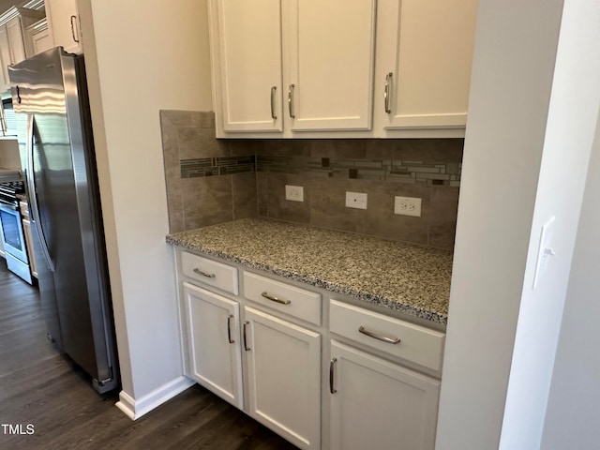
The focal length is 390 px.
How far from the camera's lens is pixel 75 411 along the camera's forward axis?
2.01 meters

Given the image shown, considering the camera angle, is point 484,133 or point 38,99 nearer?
point 484,133

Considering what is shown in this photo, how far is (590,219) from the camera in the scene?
121cm

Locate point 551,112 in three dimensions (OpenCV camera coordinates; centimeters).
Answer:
(45, -20, 69)

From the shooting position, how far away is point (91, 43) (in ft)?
5.33

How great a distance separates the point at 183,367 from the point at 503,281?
1857 mm

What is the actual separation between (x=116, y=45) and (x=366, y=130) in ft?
3.70

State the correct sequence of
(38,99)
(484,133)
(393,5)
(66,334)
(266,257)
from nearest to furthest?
(484,133), (393,5), (266,257), (38,99), (66,334)

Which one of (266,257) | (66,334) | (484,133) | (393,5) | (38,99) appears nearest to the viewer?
(484,133)

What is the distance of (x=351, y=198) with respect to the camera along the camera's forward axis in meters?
1.98

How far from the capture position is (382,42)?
1.44 metres

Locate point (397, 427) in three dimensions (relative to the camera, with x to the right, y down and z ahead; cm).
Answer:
(33, 68, 131)

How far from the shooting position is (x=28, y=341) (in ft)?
8.78

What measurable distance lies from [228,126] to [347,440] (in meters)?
1.54

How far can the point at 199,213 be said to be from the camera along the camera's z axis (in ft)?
6.91

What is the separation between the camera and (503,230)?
751 millimetres

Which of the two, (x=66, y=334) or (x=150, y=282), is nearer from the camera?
(x=150, y=282)

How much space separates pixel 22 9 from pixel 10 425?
9.76ft

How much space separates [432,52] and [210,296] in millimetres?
1384

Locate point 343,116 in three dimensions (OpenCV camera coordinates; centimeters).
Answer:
(18, -44, 159)

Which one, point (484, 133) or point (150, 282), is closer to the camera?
point (484, 133)

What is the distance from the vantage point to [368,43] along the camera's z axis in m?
1.46

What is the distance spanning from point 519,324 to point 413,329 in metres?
0.42
